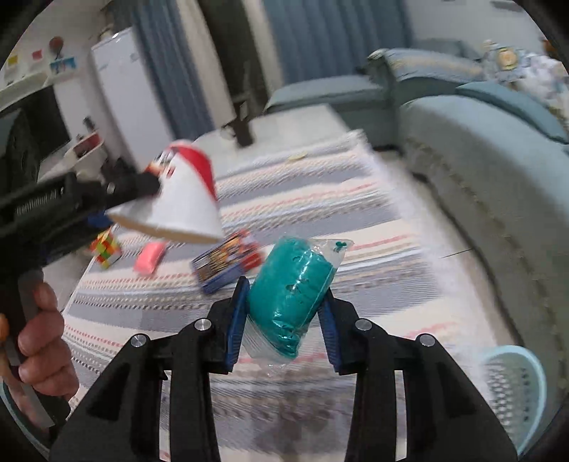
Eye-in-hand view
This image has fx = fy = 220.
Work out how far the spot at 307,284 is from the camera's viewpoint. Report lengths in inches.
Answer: 3.9in
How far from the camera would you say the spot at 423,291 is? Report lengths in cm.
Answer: 18.9cm
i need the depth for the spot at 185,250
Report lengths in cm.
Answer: 34.2cm
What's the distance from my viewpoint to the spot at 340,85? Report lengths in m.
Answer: 1.187m
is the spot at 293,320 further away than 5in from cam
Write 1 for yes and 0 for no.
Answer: 0
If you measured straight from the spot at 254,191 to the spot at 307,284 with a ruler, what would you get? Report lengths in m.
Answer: 0.346m
